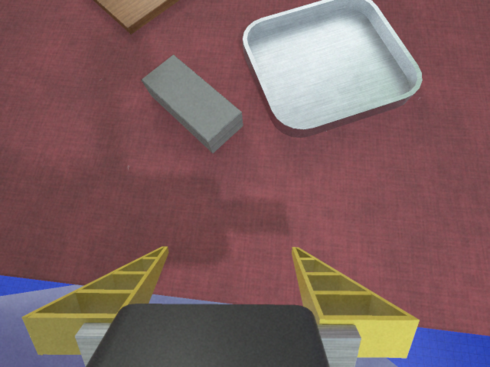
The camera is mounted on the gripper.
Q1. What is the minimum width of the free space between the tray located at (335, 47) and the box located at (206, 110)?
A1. around 26 mm

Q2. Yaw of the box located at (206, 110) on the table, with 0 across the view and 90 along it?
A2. around 45°

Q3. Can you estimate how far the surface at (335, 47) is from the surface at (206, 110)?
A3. around 149 mm

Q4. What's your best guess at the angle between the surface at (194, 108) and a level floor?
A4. around 0°

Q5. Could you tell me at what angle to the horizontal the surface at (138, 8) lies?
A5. around 0°

